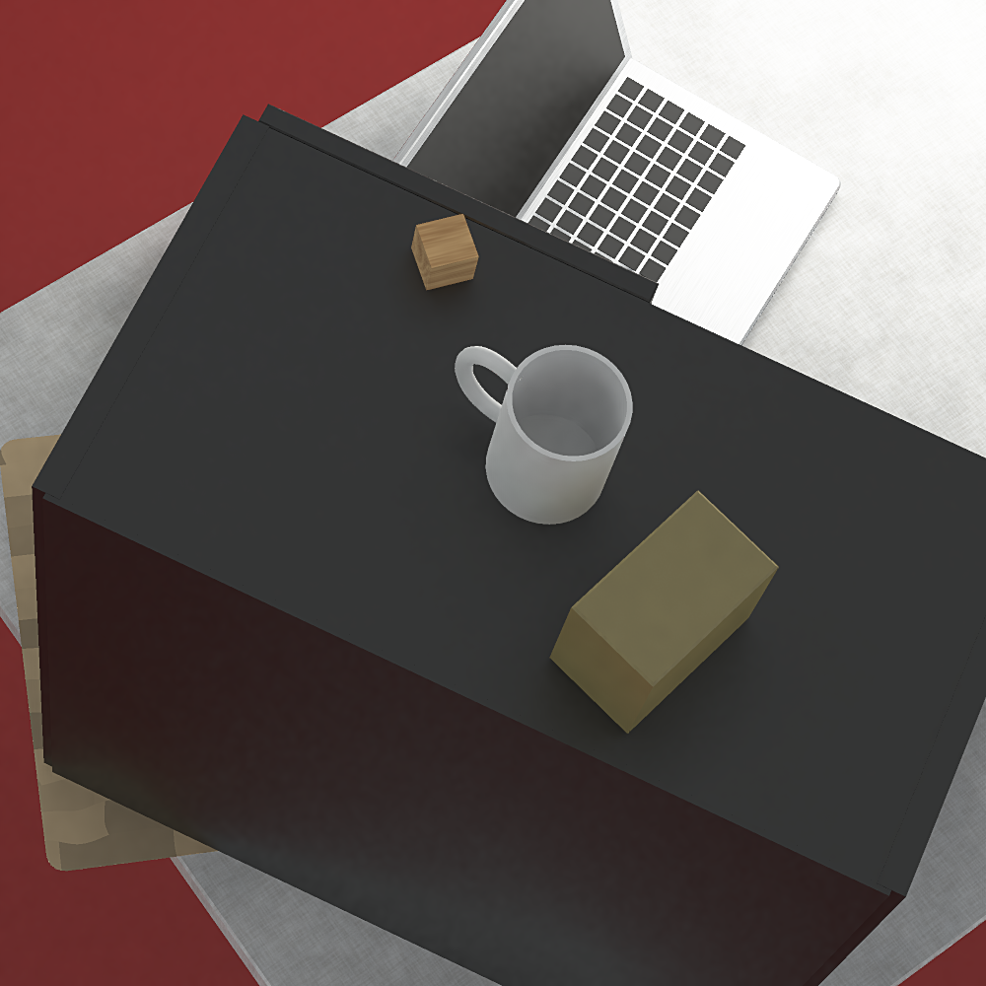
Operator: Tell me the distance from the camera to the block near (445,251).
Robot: Somewhere near 1.72 metres.
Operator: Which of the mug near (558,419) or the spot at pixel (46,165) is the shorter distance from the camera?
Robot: The mug near (558,419), I think.
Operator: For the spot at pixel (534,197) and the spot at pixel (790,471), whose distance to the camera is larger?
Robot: I think the spot at pixel (534,197).
